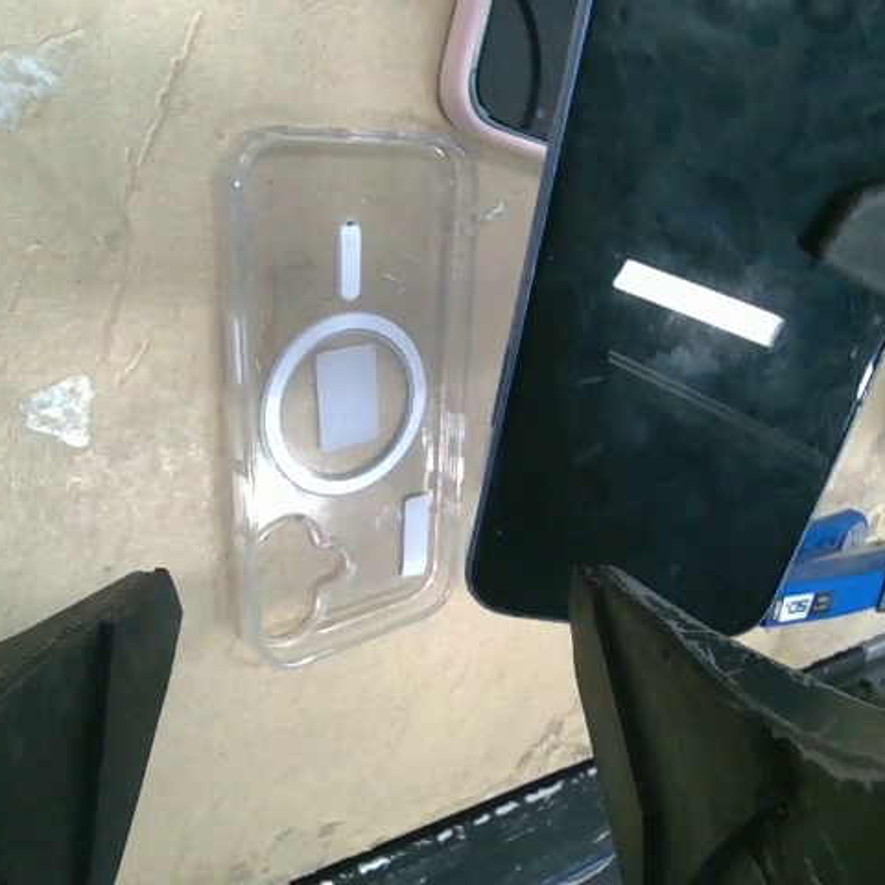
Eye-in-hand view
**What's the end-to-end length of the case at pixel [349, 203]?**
15.9 centimeters.

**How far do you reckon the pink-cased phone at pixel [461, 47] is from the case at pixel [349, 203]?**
5.0 centimeters.

